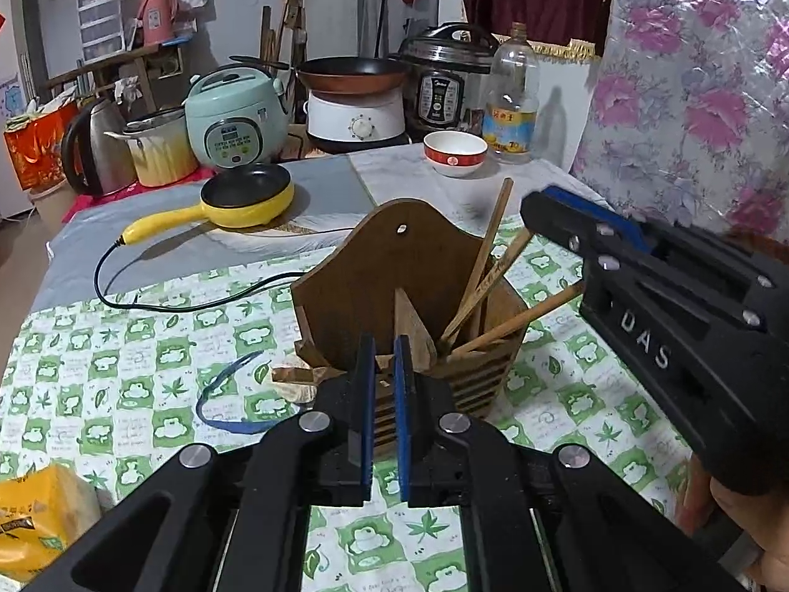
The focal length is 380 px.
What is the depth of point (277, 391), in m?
0.320
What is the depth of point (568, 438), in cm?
29.0
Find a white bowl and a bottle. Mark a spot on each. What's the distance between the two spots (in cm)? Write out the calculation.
White bowl: at (457, 153), depth ~ 65.5 cm
Bottle: at (512, 97), depth ~ 69.4 cm
Difference in the image plane ~ 18.5 cm
Depth difference = 69.4 - 65.5 = 3.9 cm
Distance = sqrt(difference in the image plane**2 + depth difference**2) = sqrt(18.5**2 + 3.9**2) = 18.9 cm
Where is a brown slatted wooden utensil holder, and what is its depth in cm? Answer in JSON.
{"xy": [405, 246], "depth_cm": 24.8}
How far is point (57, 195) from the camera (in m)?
1.254
